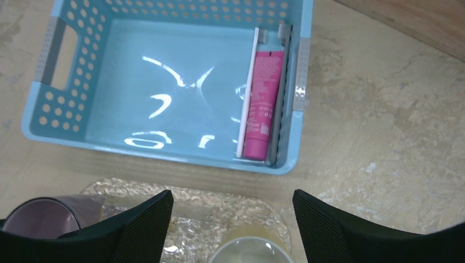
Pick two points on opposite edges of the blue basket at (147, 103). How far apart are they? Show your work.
Physical size ≈ 29.4 cm
Edge pixels: (40, 55), (305, 88)
Apparent size = √((305 − 40)² + (88 − 55)²) = 267 px
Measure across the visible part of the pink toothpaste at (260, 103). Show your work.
Physical size ≈ 3.0 cm
Edge pixels: (250, 102), (274, 106)
Apparent size = √((274 − 250)² + (106 − 102)²) = 24 px
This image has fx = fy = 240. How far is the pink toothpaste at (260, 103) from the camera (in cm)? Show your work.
Depth = focal length × physical size / apparent size = 240 × 3.0 / 24 = 30.0 cm
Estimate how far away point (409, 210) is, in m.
0.289
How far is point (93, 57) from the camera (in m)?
0.330
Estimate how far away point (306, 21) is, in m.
0.249
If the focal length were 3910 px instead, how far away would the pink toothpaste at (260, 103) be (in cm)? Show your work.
Depth = focal length × physical size / apparent size = 3910 × 3.0 / 24 = 488.8 cm
